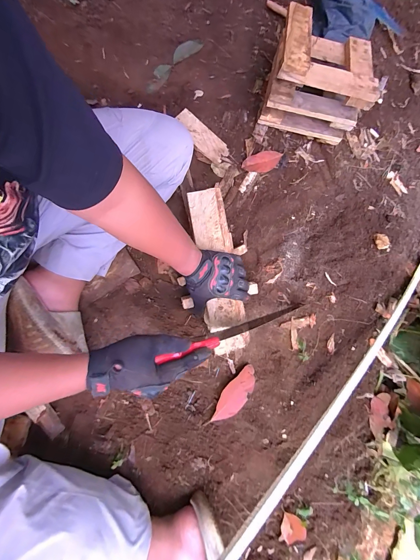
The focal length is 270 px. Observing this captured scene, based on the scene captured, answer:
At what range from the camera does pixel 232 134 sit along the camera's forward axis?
0.717 meters

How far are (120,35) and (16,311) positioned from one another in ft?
2.369

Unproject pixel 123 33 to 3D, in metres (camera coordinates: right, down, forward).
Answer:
(-0.232, -0.661, 0.613)

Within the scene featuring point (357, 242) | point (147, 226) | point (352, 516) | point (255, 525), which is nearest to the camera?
point (147, 226)

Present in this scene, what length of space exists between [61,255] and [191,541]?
632 mm

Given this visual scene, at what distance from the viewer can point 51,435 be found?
2.020 ft

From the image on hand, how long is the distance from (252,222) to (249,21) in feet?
2.180

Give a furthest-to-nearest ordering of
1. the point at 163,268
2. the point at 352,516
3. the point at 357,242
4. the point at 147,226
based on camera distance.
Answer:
the point at 352,516, the point at 357,242, the point at 163,268, the point at 147,226

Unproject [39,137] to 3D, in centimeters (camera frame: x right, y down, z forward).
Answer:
(-15.0, -12.6, 21.2)

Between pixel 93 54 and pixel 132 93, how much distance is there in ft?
0.408

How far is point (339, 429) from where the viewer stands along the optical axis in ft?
2.632

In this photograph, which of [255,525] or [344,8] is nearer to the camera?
[255,525]

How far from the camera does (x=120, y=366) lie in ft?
1.320

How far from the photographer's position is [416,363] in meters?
0.820

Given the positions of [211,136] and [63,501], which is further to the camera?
[211,136]

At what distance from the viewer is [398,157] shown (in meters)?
0.835

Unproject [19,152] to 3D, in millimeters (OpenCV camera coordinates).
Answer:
(-170, -116, 218)

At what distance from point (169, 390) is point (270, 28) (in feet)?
3.608

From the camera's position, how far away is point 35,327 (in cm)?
51.8

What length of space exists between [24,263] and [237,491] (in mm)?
732

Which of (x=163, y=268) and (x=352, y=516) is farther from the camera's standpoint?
(x=352, y=516)

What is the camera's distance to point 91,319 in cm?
65.8

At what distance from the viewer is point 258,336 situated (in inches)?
27.97
